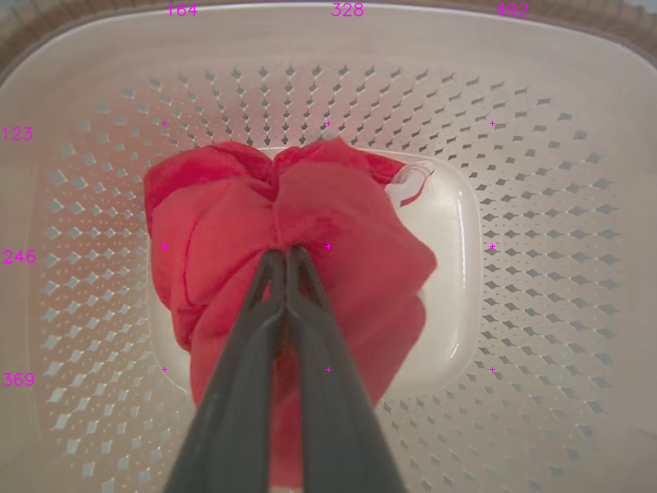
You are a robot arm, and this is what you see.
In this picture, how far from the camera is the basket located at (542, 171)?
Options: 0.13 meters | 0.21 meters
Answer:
0.21 meters
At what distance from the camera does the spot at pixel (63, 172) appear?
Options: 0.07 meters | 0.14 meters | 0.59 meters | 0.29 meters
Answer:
0.14 meters
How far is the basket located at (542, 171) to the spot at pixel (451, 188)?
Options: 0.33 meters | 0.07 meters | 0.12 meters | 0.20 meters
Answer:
0.07 meters
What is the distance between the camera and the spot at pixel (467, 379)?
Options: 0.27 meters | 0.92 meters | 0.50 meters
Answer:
0.27 meters
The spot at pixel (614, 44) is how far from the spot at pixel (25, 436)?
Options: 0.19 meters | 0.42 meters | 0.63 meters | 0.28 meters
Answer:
0.28 meters
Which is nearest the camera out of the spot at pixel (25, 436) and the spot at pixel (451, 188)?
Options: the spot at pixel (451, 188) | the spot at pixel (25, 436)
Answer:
the spot at pixel (25, 436)
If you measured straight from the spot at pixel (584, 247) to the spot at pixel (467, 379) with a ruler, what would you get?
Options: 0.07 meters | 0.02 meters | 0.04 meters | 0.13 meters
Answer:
0.13 meters
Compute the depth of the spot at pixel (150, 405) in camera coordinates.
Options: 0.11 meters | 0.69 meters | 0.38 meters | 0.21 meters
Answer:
0.21 meters
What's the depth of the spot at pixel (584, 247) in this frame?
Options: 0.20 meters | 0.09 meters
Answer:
0.20 meters
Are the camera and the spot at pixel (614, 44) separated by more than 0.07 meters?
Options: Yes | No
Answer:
Yes
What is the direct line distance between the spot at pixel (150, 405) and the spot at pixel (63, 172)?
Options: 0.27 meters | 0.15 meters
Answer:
0.15 meters
